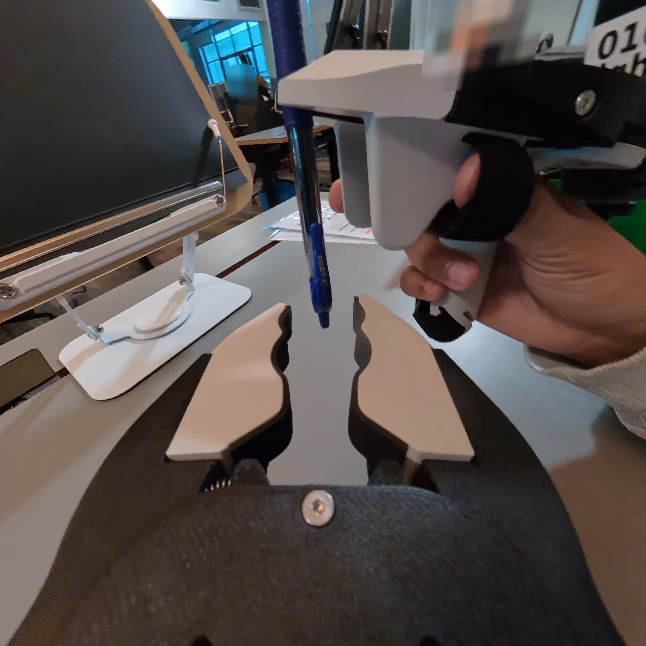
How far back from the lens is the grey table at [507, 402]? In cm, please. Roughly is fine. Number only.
22
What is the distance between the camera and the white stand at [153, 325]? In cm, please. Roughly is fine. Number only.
36
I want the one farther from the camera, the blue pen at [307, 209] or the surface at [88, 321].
surface at [88, 321]
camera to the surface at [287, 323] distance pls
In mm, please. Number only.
118
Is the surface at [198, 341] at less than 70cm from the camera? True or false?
True
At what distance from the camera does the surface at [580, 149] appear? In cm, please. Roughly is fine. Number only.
10
